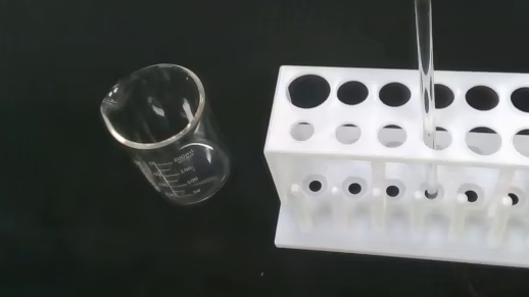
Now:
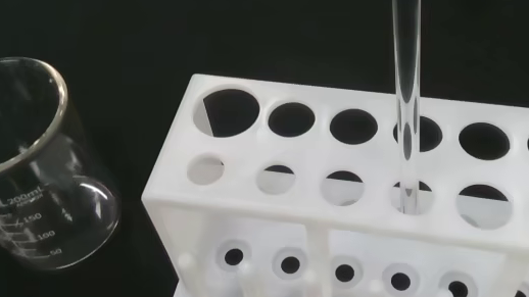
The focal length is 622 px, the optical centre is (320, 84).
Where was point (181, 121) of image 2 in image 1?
[279, 100]
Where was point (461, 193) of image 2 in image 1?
[468, 133]
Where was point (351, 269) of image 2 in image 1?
[397, 188]
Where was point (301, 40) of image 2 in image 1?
[341, 22]
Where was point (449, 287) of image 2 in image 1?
[465, 193]
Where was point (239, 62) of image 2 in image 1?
[297, 44]
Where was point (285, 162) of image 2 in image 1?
[352, 122]
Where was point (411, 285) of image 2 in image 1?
[438, 194]
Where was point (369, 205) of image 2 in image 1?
[410, 146]
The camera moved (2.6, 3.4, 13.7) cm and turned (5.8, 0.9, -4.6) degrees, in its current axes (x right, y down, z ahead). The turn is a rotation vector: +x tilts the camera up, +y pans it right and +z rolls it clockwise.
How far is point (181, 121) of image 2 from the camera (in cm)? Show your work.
In image 1: (279, 100)
Lens distortion: small
Without the rotation = (279, 100) rotated by (-5.8, -0.9, 4.6) degrees = (265, 160)
Parallax in x = 265 - 181 = 84 px
Pixels from centre = 265 - 320 = -55 px
Depth = (focal length * move right - pixels from centre * move ahead) / parallax = (622 * 2.6 - (-55) * 13.7) / 84 = (1617.2 - (-753.5)) / 84 = 2370.7 / 84 = 28.2 cm
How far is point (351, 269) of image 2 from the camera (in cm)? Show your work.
In image 1: (397, 188)
Lens distortion: small
Without the rotation = (397, 188) rotated by (-5.8, -0.9, 4.6) degrees = (377, 259)
Parallax in x = 377 - 351 = 26 px
Pixels from centre = 377 - 320 = 57 px
Depth = (focal length * move right - pixels from centre * move ahead) / parallax = (622 * 2.6 - 57 * 13.7) / 26 = (1617.2 - 780.9) / 26 = 836.3 / 26 = 32.2 cm
